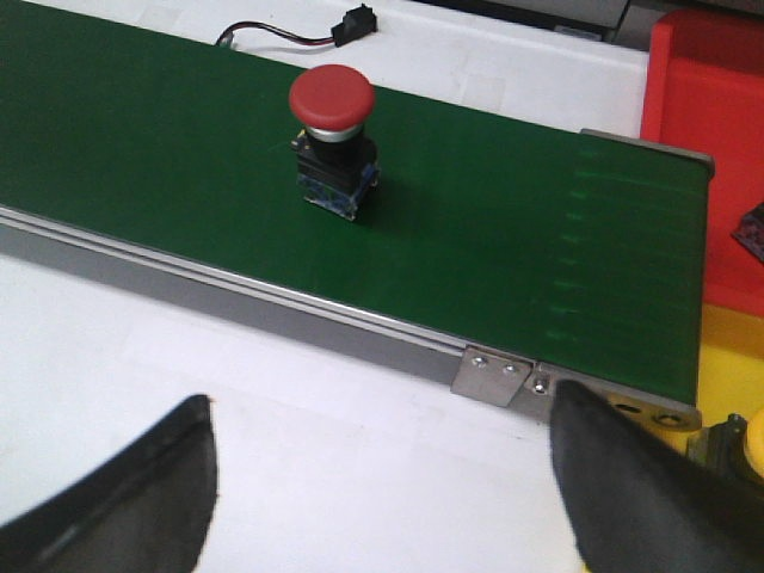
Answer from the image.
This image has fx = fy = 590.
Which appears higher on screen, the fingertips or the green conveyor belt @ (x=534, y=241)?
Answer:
In the image, the green conveyor belt @ (x=534, y=241) appears higher than the fingertips.
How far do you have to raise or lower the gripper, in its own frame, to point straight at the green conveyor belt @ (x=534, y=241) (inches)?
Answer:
It's 1.0 in down in the gripper's frame.
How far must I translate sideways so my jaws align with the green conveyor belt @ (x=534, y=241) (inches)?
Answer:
Around 3.1 in right.
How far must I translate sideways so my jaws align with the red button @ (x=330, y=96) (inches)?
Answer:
Around 1.0 in left.
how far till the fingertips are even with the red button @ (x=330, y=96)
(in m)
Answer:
Close to 0.171 m.
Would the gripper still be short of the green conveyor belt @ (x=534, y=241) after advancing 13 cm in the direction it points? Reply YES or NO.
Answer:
YES
